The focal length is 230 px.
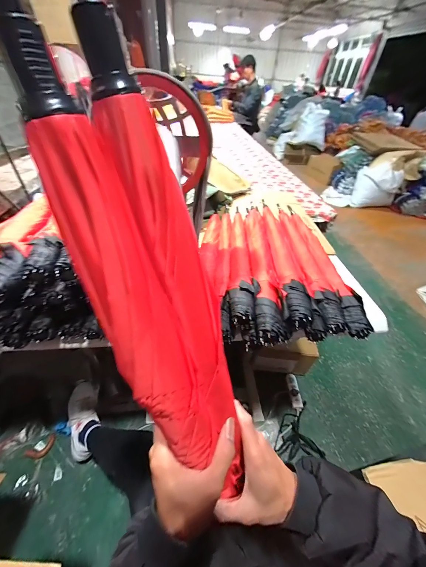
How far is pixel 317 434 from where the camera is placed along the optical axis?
1023mm

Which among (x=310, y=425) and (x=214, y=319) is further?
(x=310, y=425)

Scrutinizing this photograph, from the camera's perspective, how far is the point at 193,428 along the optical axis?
0.21 meters

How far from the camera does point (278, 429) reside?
102.1 cm

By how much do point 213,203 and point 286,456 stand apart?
3.643 ft

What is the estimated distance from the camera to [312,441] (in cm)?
99.7

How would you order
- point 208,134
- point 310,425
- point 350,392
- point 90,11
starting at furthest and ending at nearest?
1. point 350,392
2. point 310,425
3. point 208,134
4. point 90,11

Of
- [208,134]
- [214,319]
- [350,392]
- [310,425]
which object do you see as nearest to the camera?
[214,319]

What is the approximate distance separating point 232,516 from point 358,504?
0.17 meters

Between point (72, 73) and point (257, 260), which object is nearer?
point (257, 260)

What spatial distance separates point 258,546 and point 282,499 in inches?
8.74

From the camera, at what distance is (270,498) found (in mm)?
280

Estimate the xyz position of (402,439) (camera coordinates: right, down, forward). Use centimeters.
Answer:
(86.2, 71.0, 102.4)

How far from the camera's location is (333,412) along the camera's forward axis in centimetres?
108.7

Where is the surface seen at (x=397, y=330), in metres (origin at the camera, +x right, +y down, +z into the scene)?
(1.204, 0.304, 1.470)

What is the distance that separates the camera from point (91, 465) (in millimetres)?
906

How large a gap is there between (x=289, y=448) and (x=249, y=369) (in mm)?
356

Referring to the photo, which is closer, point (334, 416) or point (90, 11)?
point (90, 11)

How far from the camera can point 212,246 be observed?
725mm

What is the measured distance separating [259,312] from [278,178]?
1153 mm

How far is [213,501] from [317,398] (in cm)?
110.1

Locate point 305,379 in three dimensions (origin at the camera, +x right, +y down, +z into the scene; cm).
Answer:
(49.1, 50.7, 119.3)

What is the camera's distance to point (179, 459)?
0.24m
